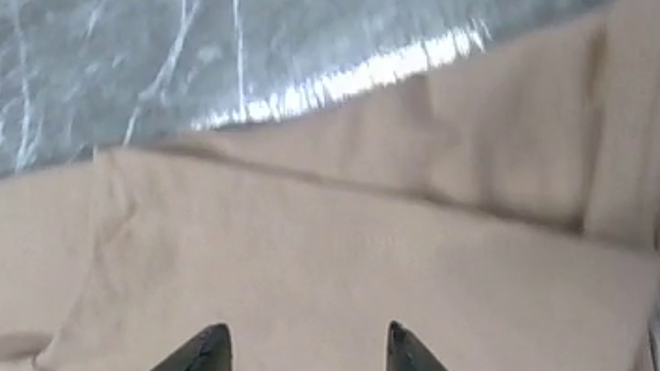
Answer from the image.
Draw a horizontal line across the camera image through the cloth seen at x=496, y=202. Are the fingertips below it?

yes

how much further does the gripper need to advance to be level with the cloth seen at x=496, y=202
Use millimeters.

67

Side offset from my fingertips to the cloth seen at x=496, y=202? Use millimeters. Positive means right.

52

